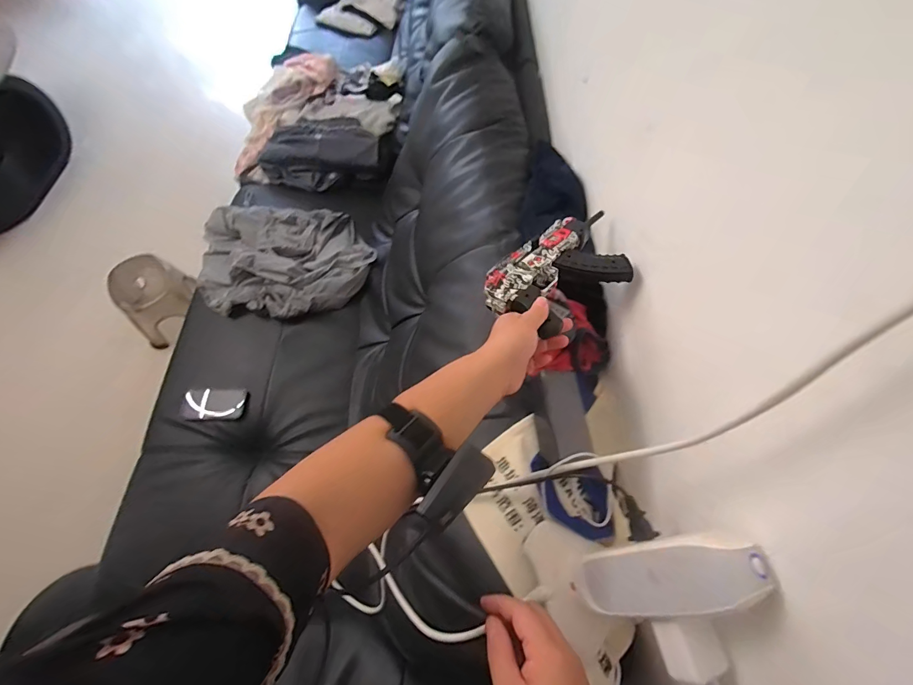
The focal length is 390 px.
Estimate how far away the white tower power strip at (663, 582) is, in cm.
34.1
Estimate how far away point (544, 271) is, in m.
0.488
